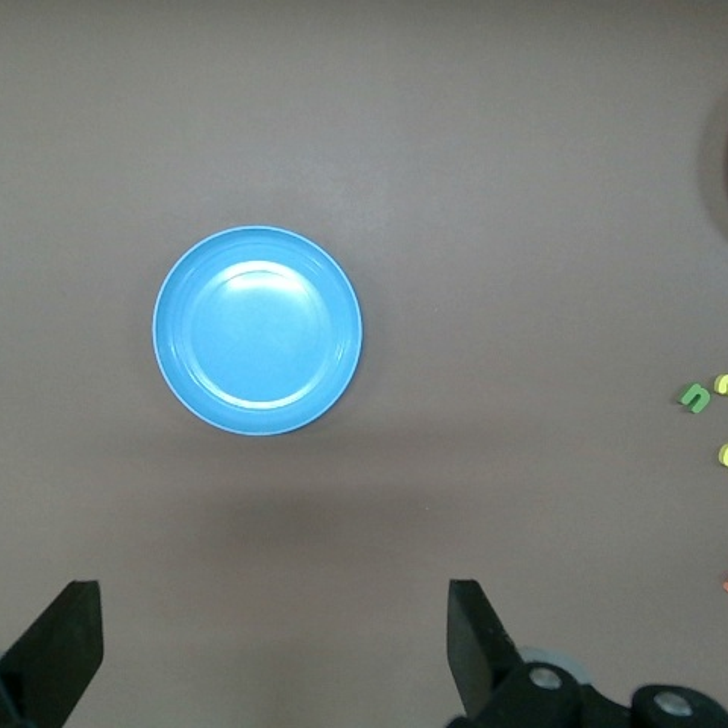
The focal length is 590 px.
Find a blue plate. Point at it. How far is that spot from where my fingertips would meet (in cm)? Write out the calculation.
Where the fingertips would meet: pixel (277, 593), depth ≈ 16.4 cm
Blue plate: pixel (257, 310), depth ≈ 56.6 cm
Ahead = object depth - fingertip depth = 56.6 - 16.4 = 40.2 cm
Right of the fingertips ≈ -4.4 cm
Down from the fingertips ≈ -12.1 cm
Total distance = √(ahead² + right² + down²) = √(40.2² + (-4.4)² + (-12.1)²) = 42.2 cm
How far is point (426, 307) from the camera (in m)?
0.571
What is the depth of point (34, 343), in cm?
58.1
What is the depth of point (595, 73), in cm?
54.2
